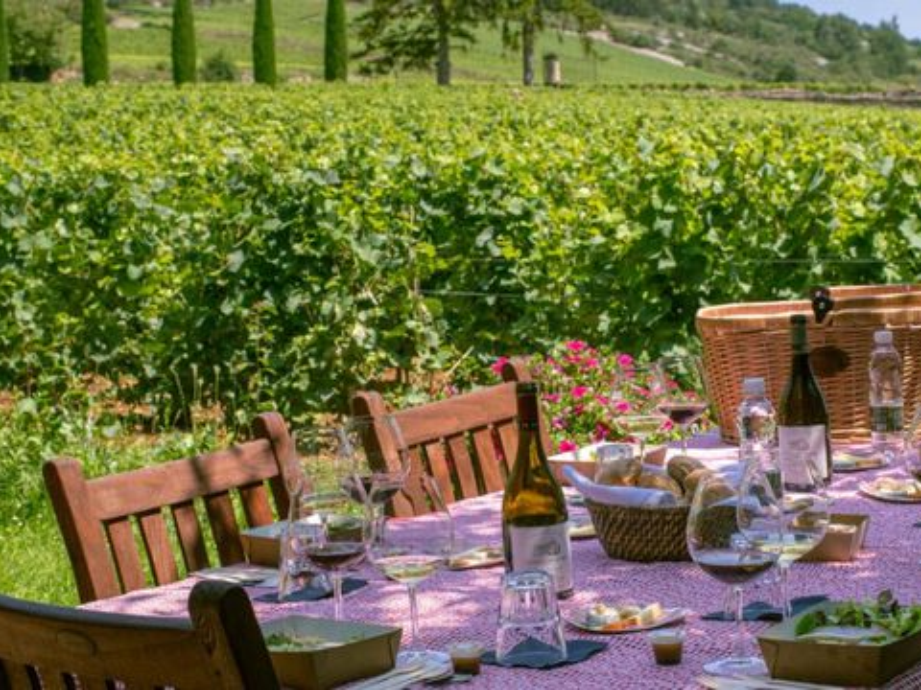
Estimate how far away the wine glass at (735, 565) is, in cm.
274.6
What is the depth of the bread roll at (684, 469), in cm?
351.4
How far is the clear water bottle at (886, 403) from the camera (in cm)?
438.3
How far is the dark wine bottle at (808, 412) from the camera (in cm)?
392.6
